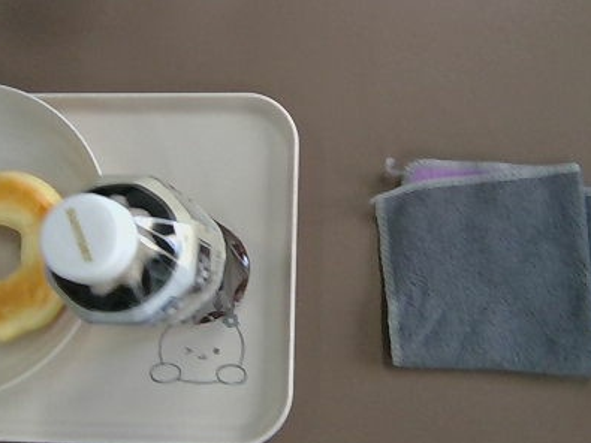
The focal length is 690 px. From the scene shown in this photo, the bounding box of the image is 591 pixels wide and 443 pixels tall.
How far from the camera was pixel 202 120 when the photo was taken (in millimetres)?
452

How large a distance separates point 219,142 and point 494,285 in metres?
0.19

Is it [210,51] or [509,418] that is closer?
[509,418]

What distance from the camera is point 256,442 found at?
420 mm

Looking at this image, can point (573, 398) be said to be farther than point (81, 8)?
No

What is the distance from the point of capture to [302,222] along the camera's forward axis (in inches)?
17.43

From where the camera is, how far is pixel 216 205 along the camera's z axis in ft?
1.46

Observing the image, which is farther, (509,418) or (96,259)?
(509,418)

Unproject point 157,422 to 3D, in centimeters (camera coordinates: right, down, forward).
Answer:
(-8.5, 12.4, 43.1)

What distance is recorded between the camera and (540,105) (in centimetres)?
44.3

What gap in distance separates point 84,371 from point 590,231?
325mm

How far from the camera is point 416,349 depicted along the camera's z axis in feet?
1.37

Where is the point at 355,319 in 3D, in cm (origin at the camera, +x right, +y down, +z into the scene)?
(3.7, 6.1, 43.4)

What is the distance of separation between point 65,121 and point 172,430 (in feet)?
0.67

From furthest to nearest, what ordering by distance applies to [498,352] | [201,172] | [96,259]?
1. [201,172]
2. [498,352]
3. [96,259]

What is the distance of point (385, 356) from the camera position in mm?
431

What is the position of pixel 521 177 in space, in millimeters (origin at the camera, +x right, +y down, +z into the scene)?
(139, -27, 430)

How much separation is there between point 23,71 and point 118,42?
0.07m

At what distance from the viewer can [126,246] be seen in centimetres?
26.1

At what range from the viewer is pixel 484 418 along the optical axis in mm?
424

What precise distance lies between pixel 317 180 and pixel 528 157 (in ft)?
0.44

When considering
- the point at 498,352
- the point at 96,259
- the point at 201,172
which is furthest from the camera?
the point at 201,172

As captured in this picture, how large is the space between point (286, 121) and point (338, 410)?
18.3 centimetres
